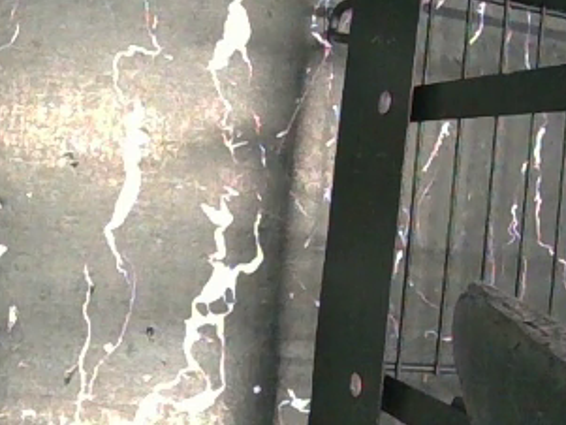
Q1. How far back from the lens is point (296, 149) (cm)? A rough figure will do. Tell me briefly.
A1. The depth of point (296, 149) is 33 centimetres.

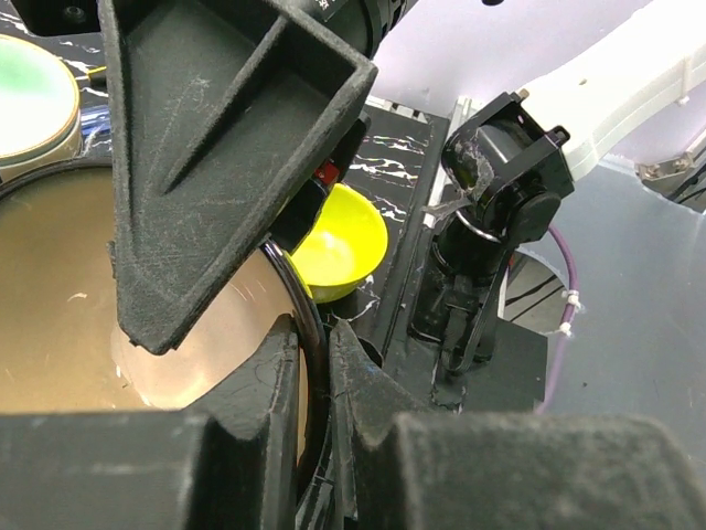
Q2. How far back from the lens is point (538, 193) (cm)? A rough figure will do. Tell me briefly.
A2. The depth of point (538, 193) is 34 centimetres.

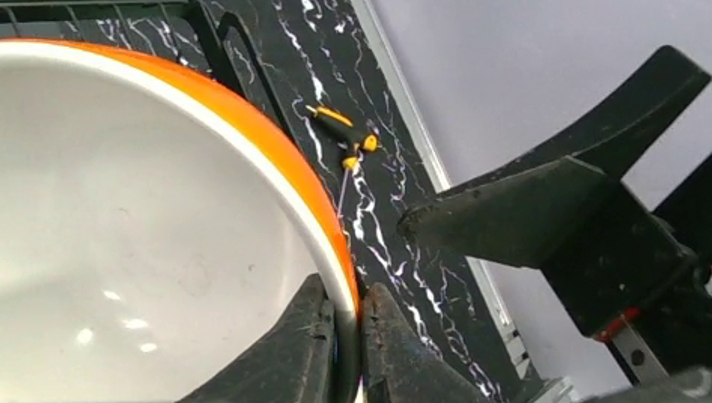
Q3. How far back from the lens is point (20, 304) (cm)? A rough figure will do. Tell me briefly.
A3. The depth of point (20, 304) is 16 centimetres.

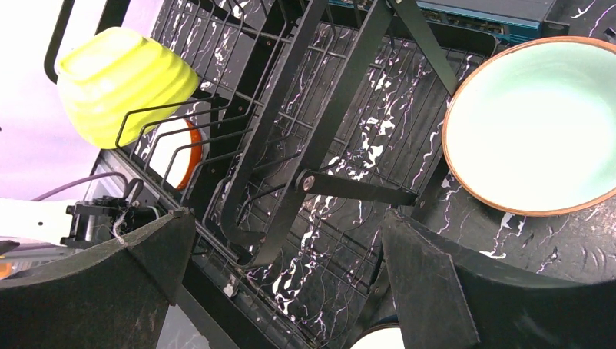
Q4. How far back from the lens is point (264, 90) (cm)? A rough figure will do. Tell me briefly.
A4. The depth of point (264, 90) is 48 centimetres.

